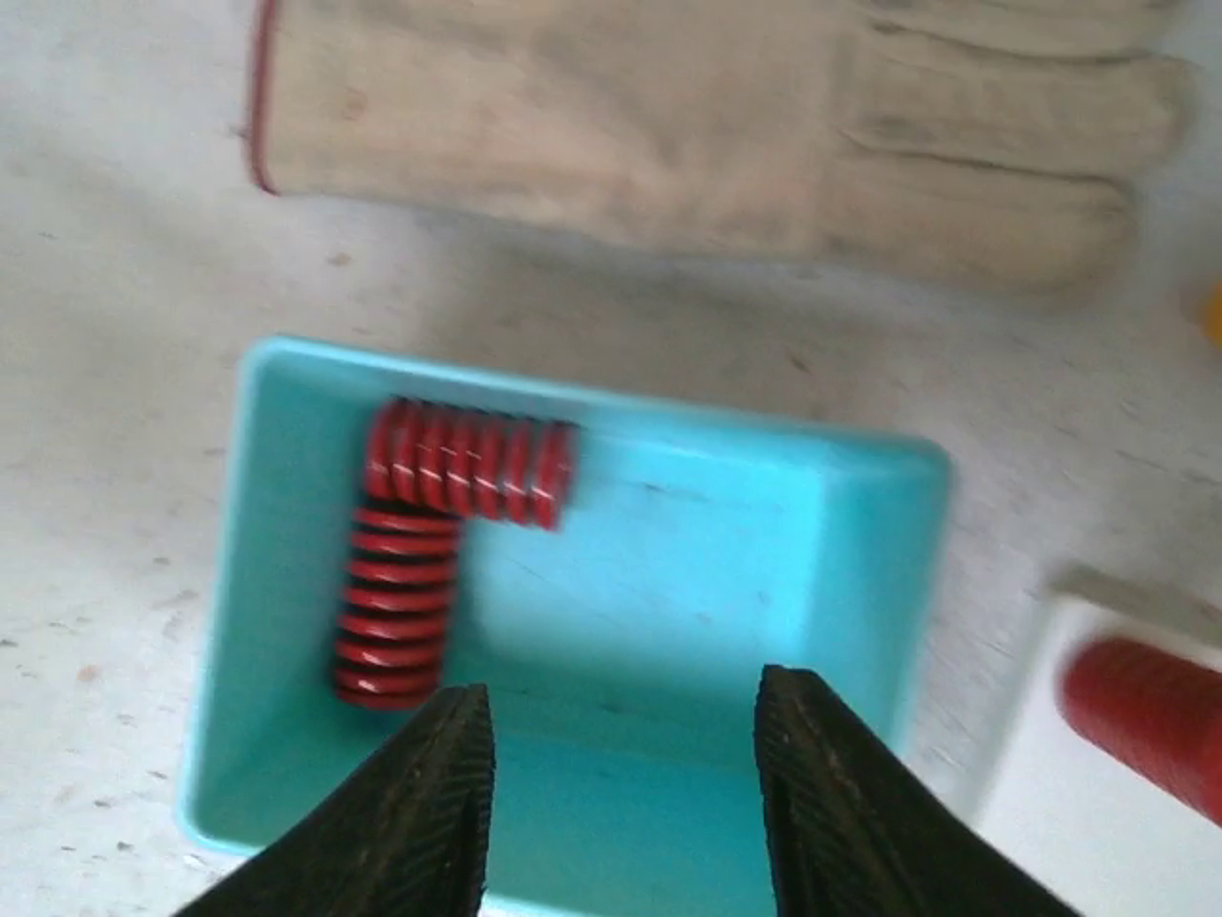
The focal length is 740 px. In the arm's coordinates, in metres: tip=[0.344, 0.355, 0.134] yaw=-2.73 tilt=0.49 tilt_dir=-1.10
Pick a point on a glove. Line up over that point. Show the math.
Glove: pixel (961, 142)
Spot straight below the gripper: (632, 580)
Offset right in the image ≈ 0.088 m
Offset up in the image ≈ 0.116 m
Image right, in the arm's axes = (cos(yaw), sin(yaw)) = (cos(-2.73), sin(-2.73)) = (-0.916, -0.400)
Image up, in the arm's axes = (-sin(yaw), cos(yaw)) = (0.400, -0.916)
Move = offset right * image right + offset up * image up = 0.088 * (-0.916, -0.400) + 0.116 * (0.400, -0.916) = (-0.034, -0.141) m
Goal = tip + move = (0.344, 0.355) + (-0.034, -0.141) = (0.310, 0.214) m
Length of the move = sqrt((-0.034)^2 + (-0.141)^2) = 0.145 m
Lined up before the move (within 0.02 m)? 0.145 >= 0.02, so no
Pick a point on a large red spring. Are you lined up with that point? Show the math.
Large red spring: pixel (443, 467)
Spot straight below the gripper: (632, 580)
Offset right in the image ≈ -0.048 m
Offset up in the image ≈ 0.033 m
Image right, in the arm's axes = (cos(yaw), sin(yaw)) = (cos(-2.73), sin(-2.73)) = (-0.916, -0.400)
Image up, in the arm's axes = (-sin(yaw), cos(yaw)) = (0.400, -0.916)
Move = offset right * image right + offset up * image up = -0.048 * (-0.916, -0.400) + 0.033 * (0.400, -0.916) = (0.057, -0.011) m
Goal = tip + move = (0.344, 0.355) + (0.057, -0.011) = (0.401, 0.344) m
Length of the move = sqrt(0.057^2 + (-0.011)^2) = 0.058 m
Lined up (within 0.02 m)? 0.058 >= 0.02, so no
